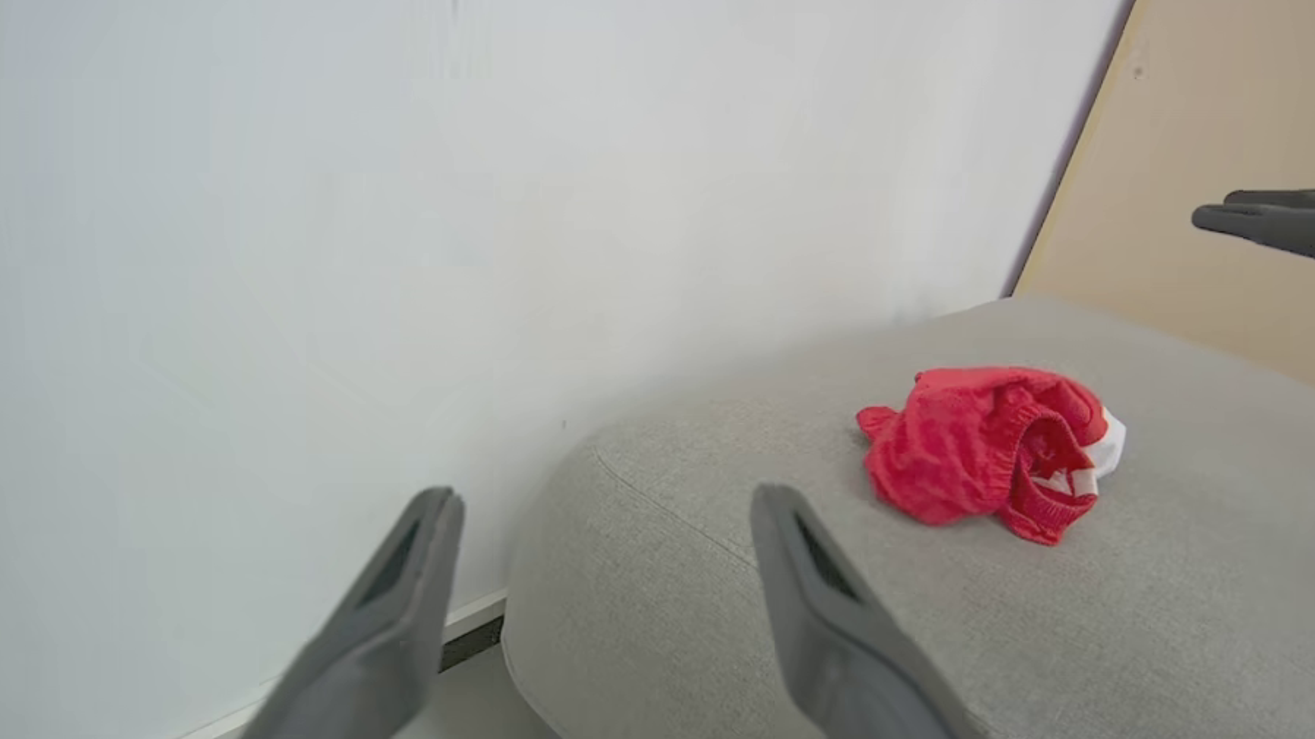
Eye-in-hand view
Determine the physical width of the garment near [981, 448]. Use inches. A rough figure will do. 4
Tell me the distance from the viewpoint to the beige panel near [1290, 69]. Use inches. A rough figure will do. 37
